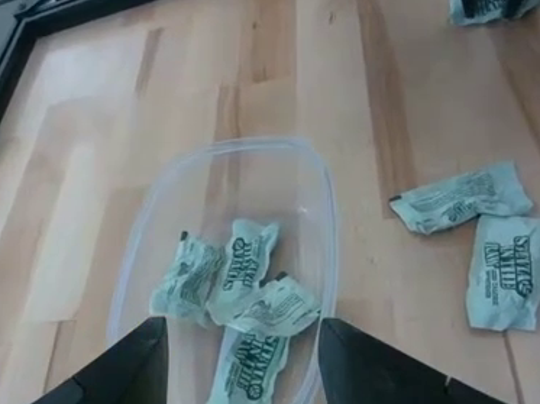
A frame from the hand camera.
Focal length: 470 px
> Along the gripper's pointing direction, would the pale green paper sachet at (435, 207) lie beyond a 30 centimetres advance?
no
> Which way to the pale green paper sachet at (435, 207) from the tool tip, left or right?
right
